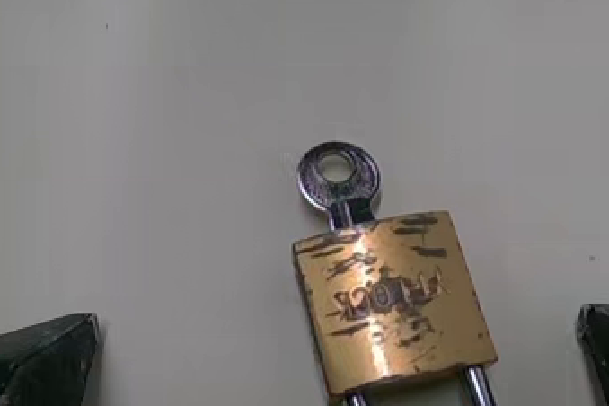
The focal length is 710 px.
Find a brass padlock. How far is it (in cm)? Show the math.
Pixel: (388, 286)
Opposite edges: (318, 353), (478, 305)
Apparent size = √((478 − 318)² + (353 − 305)²) = 167 px
True size ≈ 2.3 cm
Distance = focal length × true size / apparent size = 710 × 2.3 / 167 = 9.8 cm
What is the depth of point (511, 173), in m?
0.113
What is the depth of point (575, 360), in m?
0.101
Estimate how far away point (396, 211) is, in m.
0.111
